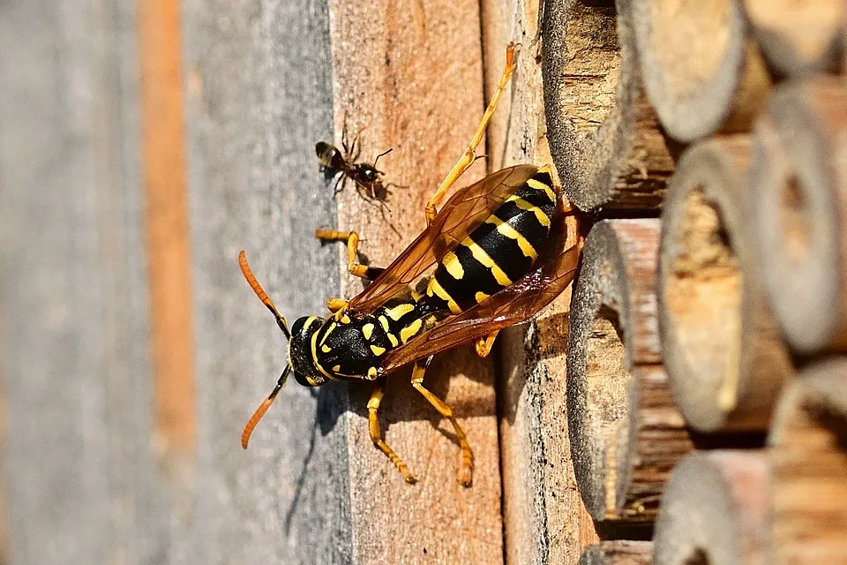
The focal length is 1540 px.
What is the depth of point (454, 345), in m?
0.089
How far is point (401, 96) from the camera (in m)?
0.087
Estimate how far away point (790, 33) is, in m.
0.056
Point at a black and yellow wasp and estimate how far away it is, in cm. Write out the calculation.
Position in the image: (447, 303)
Edges: (243, 444), (557, 193)
Size in pixels = sqrt((557 - 243)^2 + (444 - 193)^2) = 402 px
True size ≈ 2.3 cm
Distance from the camera = focal length * true size / size in pixels = 1540 * 2.3 / 402 = 8.8 cm
